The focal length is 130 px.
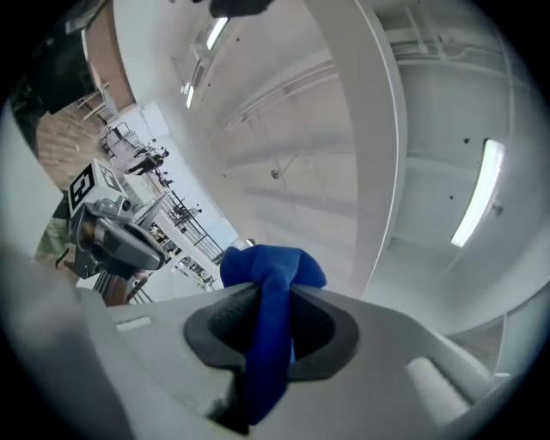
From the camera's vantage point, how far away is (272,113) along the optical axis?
2239 millimetres

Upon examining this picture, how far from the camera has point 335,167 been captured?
6.918 feet

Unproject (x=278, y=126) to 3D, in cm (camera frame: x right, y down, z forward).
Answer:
(6.6, -189.3, 236.0)

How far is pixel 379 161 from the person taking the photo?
1.695ft

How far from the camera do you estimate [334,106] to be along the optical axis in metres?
1.496

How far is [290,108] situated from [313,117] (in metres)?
0.484

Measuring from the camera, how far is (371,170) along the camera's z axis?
1.879 feet

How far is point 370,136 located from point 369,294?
257.0 cm

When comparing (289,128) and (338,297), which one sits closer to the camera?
(338,297)

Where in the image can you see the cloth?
(270, 279)

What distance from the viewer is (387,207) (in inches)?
24.45

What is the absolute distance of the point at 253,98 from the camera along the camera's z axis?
2.097 meters

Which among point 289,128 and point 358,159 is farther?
point 289,128

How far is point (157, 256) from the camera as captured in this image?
118 mm

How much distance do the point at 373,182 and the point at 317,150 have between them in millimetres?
1887

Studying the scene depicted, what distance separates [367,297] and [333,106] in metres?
3.252

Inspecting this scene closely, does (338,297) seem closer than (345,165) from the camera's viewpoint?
Yes

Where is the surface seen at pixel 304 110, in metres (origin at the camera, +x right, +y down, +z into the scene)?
(0.500, -1.861, 1.832)
